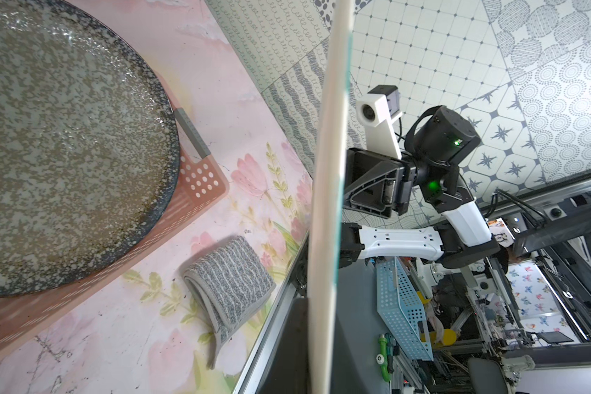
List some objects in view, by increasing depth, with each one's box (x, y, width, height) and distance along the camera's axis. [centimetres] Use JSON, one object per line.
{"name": "gray folded cloth", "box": [183, 236, 93, 131], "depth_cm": 38.1}
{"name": "blue plastic basket", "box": [377, 257, 56, 104], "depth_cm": 74.1}

